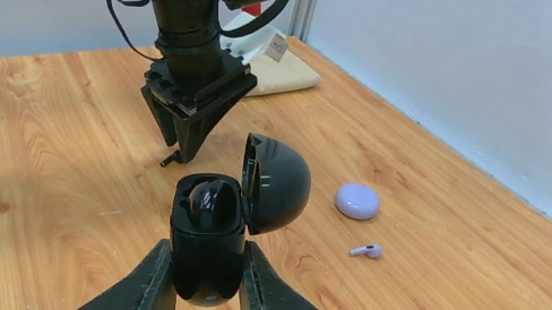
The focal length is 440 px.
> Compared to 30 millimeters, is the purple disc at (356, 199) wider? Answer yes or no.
Yes.
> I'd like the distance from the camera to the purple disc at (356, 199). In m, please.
It's about 0.488 meters away.
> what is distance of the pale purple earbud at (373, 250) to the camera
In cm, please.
I'd estimate 44.4 centimeters.
